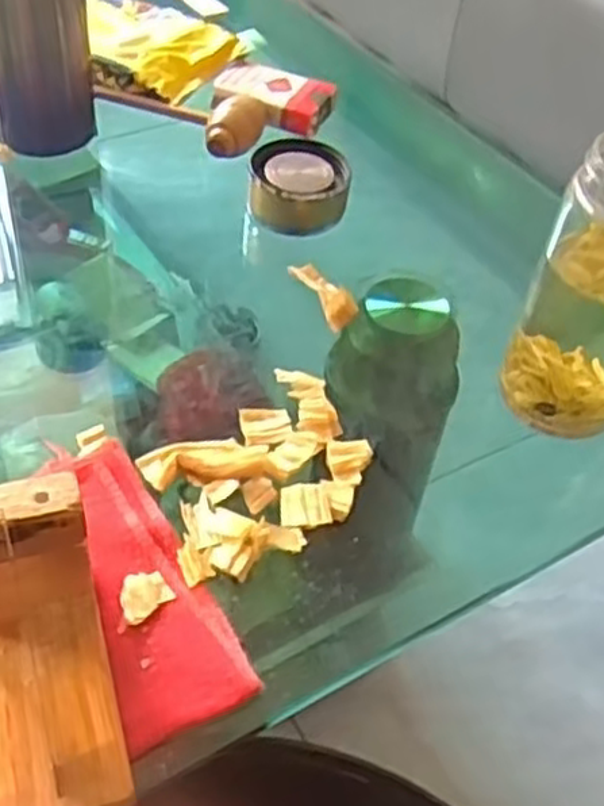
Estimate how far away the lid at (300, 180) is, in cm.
60.2
